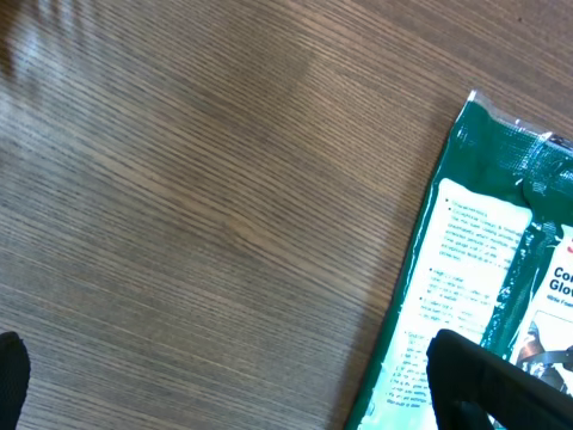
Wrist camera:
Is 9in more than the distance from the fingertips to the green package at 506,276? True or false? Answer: true
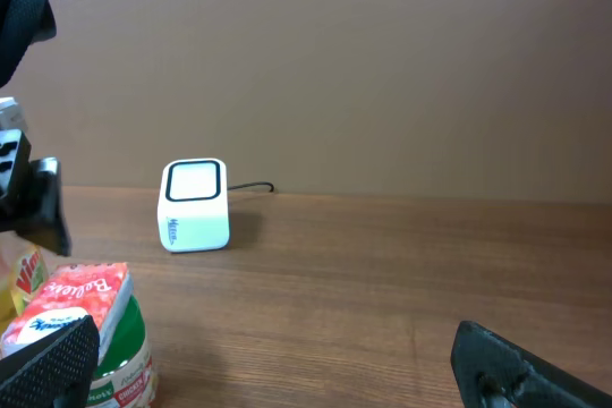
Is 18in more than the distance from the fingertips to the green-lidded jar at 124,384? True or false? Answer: true
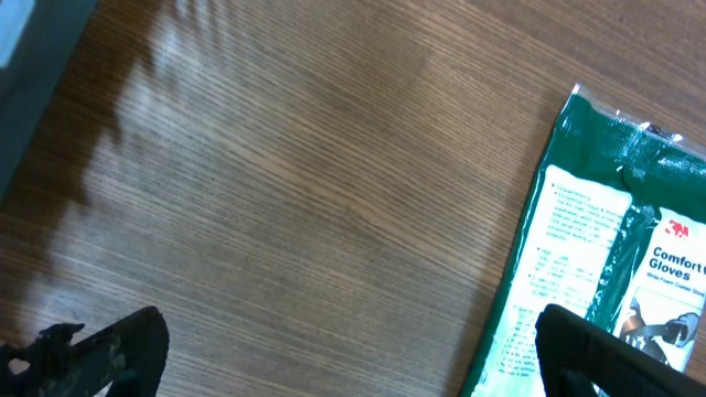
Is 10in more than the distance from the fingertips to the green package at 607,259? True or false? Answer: true
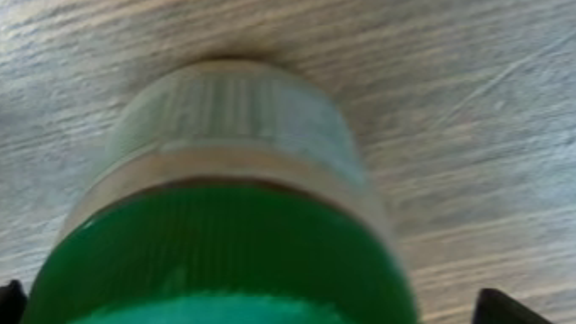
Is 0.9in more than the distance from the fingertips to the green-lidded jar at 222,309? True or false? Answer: false
